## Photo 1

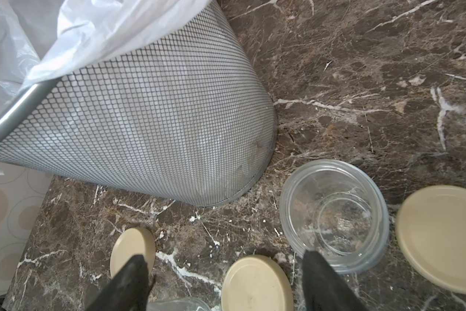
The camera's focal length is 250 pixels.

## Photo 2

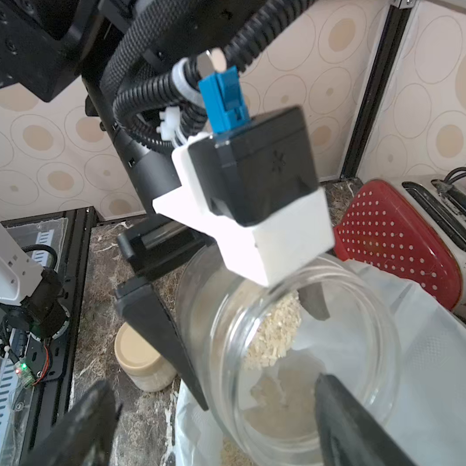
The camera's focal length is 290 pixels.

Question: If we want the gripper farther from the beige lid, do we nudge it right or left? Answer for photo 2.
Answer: right

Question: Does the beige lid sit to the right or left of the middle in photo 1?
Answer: right

